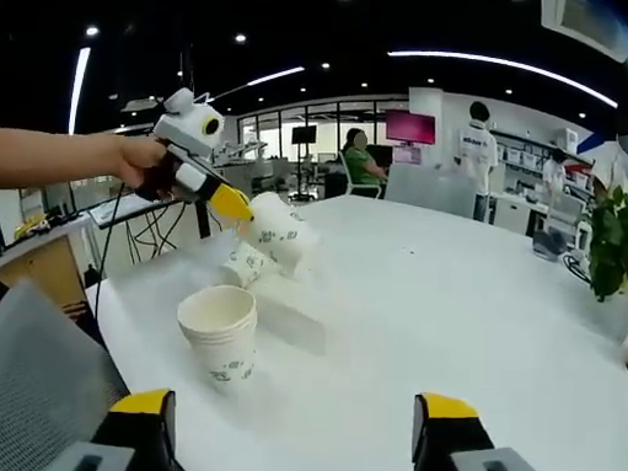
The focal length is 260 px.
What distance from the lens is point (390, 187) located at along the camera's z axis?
1216 millimetres

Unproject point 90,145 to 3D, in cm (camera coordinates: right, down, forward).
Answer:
(-26.5, -12.3, 21.4)

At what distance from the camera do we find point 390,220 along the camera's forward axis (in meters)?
0.87

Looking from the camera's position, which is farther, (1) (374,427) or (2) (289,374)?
(2) (289,374)

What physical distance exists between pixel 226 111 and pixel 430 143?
4.97 m

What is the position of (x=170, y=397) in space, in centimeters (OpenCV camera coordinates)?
(-6.1, 6.8, 8.1)

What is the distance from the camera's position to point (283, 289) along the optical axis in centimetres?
43.1

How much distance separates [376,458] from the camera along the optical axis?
0.510ft

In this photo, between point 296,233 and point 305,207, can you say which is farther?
point 305,207

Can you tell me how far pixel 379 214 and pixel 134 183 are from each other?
2.737ft

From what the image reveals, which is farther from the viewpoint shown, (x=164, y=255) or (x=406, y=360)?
(x=164, y=255)

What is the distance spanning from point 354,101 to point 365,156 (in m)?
3.69

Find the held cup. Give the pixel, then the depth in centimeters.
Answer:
(280, 233), 26.7 centimeters

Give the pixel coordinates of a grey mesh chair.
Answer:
(15, 428)

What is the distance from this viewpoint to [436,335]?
314 mm

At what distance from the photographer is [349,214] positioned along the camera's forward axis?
37.20 inches

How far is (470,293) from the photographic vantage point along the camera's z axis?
1.375 ft

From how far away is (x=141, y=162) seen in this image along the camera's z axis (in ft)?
0.85

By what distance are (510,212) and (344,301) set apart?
256.2 cm
